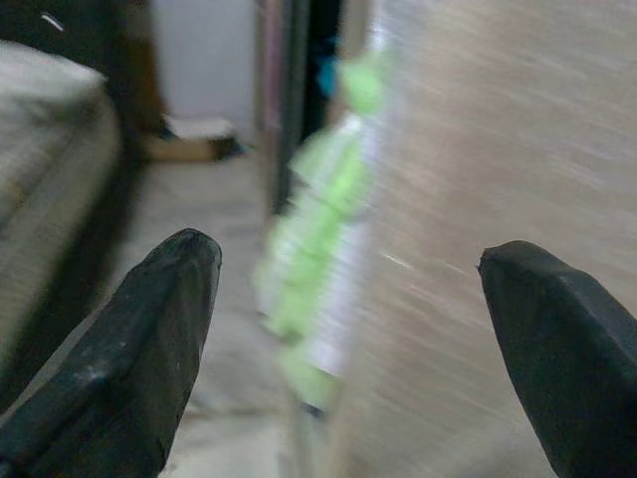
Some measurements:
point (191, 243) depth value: 3.4 inches
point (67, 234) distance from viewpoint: 35.0 inches
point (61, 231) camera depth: 34.2 inches
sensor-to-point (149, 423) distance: 2.5 inches
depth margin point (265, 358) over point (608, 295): 32.7 inches
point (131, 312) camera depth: 2.5 inches
